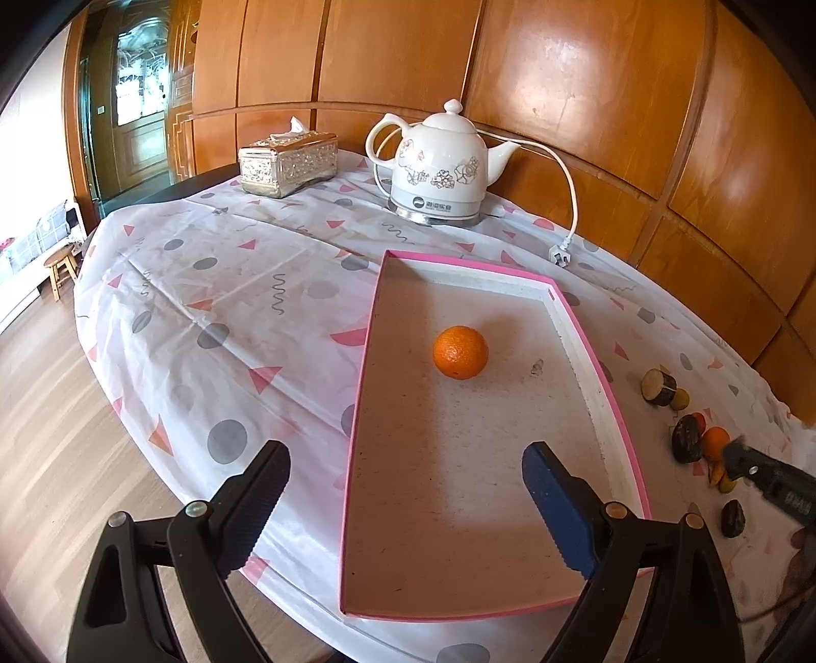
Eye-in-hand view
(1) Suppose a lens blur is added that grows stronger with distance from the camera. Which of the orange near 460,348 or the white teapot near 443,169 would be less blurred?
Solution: the orange
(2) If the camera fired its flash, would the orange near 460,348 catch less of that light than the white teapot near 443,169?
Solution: no
